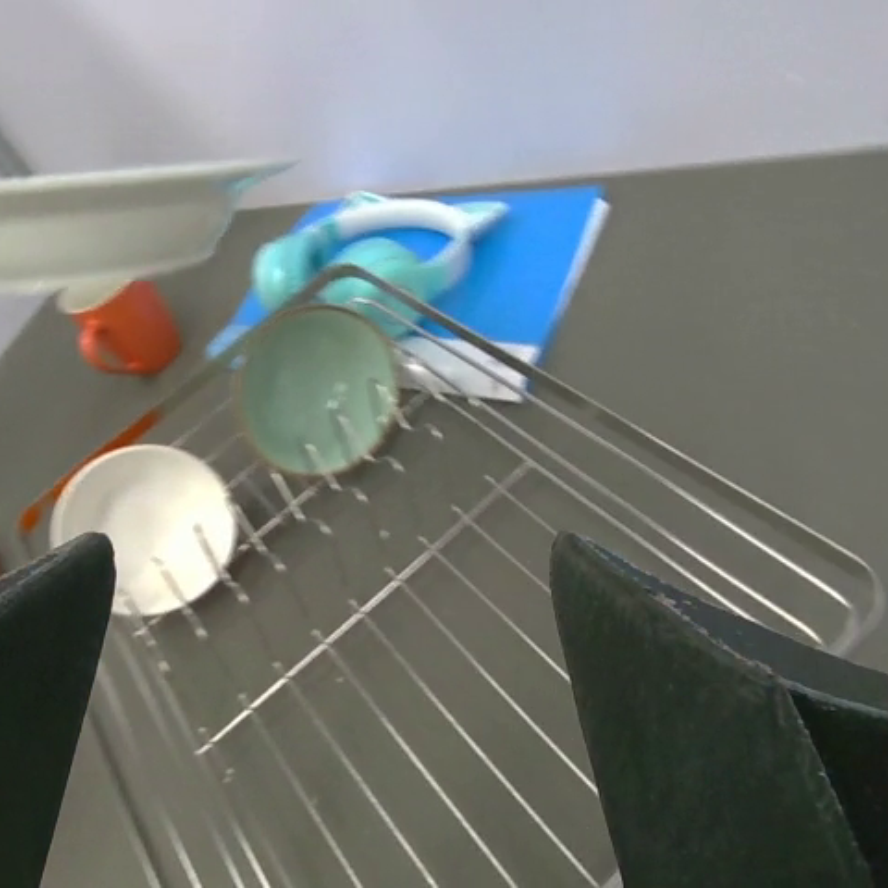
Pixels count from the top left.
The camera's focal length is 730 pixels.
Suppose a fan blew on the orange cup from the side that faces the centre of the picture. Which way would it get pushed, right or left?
Left
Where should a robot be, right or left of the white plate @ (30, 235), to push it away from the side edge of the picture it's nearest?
Left
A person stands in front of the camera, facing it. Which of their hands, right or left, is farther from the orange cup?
Left
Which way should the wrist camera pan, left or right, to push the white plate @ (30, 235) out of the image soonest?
Right
